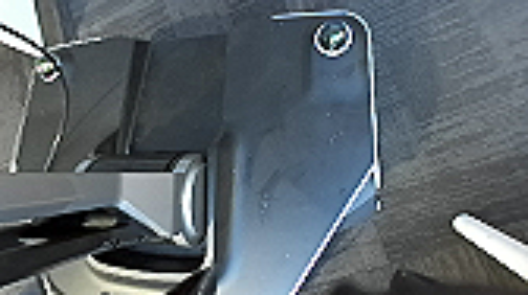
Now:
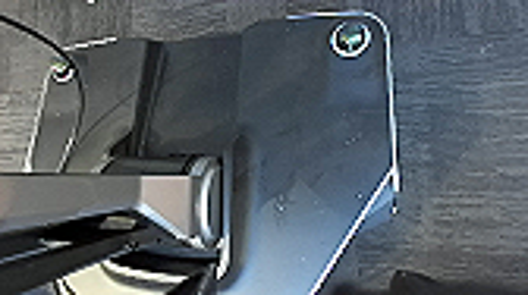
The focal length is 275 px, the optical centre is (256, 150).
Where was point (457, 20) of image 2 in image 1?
out of view
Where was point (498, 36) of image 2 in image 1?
out of view
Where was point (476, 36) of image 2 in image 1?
out of view
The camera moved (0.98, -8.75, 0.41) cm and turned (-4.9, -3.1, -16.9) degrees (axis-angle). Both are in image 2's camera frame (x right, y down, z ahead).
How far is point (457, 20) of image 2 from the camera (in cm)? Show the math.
In image 1: out of view, so can't triangulate
Depth ≈ 62.2 cm
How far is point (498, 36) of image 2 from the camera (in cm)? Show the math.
In image 1: out of view, so can't triangulate
Depth ≈ 59.8 cm
